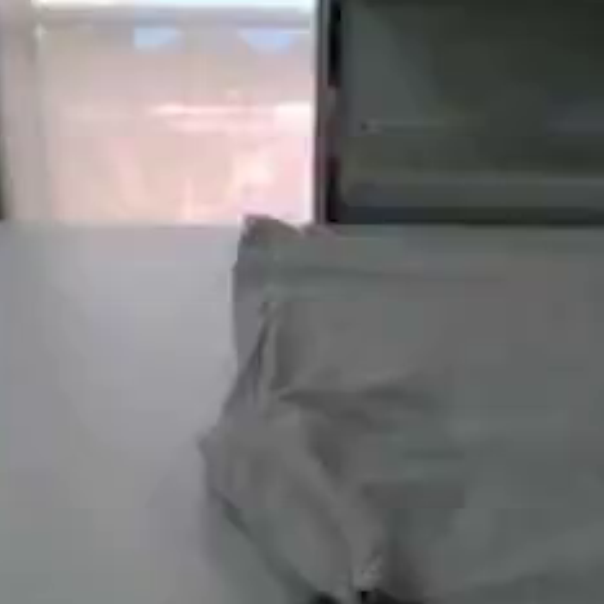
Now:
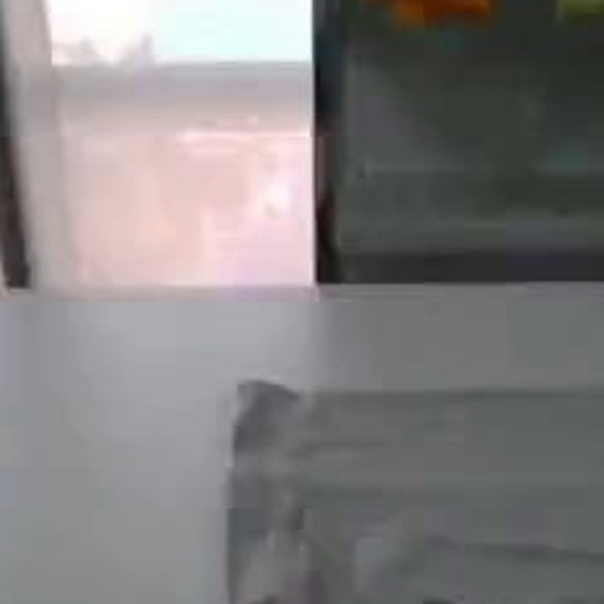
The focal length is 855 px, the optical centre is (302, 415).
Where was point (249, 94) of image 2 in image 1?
[245, 41]
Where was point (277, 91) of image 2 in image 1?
[276, 39]
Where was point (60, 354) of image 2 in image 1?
[40, 289]
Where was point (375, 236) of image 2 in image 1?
[382, 189]
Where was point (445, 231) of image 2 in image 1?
[462, 186]
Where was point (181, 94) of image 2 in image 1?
[173, 39]
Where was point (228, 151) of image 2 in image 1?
[222, 103]
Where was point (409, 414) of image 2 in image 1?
[477, 363]
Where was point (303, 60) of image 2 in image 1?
[304, 6]
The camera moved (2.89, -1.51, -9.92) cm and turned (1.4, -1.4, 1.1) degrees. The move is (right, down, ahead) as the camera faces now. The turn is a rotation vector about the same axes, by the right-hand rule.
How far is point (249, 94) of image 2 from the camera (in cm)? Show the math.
Match in image 1: (245, 41)
Lens distortion: small
Corrected for the turn = (245, 41) rotated by (-1.4, 1.4, -1.1) degrees = (260, 67)
Disparity in y = 67 - 94 = -27 px
Pixels from centre = 67 - 415 = -348 px
Depth = (focal length * move down - pixels from centre * move ahead) / disparity = (855 * (-1.51) - (-348) * (-9.92)) / (-27) = (-1291.05 - 3452.16) / (-27) = -4743.21 / (-27) = 175.7 cm
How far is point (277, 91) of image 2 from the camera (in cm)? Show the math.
Match in image 1: (276, 39)
Lens distortion: small
Corrected for the turn = (276, 39) rotated by (-1.4, 1.4, -1.1) degrees = (290, 64)
Disparity in y = 64 - 91 = -27 px
Pixels from centre = 64 - 415 = -351 px
Depth = (focal length * move down - pixels from centre * move ahead) / disparity = (855 * (-1.51) - (-351) * (-9.92)) / (-27) = (-1291.05 - 3481.92) / (-27) = -4772.97 / (-27) = 176.8 cm
